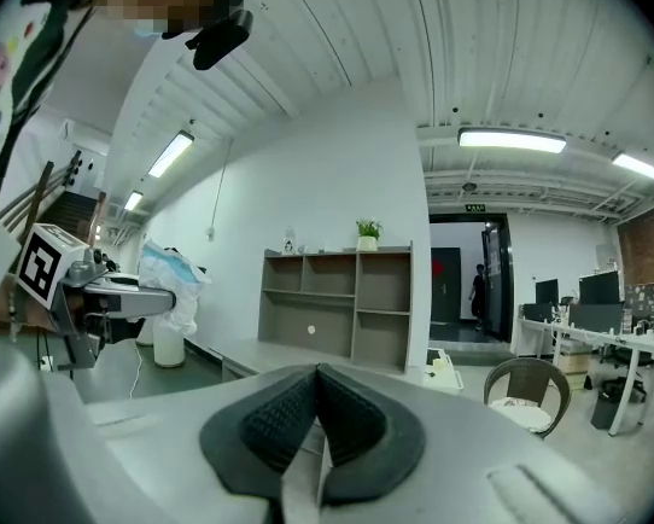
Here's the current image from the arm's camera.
Input: In this image, which is closer: the point at (322, 336) or the point at (232, 319)?
Output: Closer: the point at (322, 336)
Input: I need the actual distance from the point at (208, 246) to the point at (286, 380), not the on-screen one.
Output: Around 2.07 m, point to point.
Input: The point at (331, 196) — depth?
Output: Estimated at 1.17 m.
Input: Tell me the distance between the camera and the point at (208, 246).
Output: Roughly 1.72 m.
